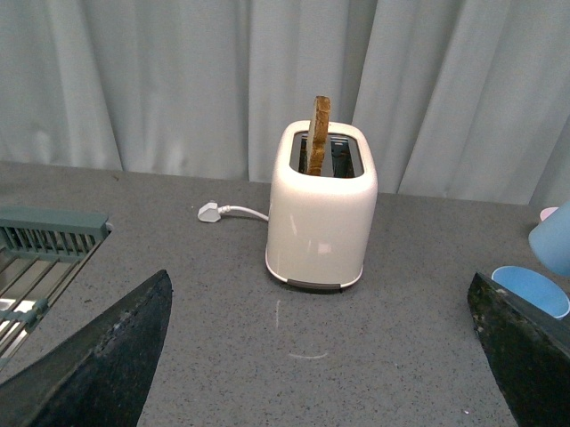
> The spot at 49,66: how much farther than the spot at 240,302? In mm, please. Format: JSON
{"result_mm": 188}
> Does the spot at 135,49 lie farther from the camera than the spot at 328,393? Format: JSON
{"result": true}
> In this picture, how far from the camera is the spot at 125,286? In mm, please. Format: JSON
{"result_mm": 478}
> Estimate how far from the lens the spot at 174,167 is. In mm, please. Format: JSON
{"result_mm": 751}
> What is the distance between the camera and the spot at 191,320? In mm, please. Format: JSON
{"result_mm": 434}
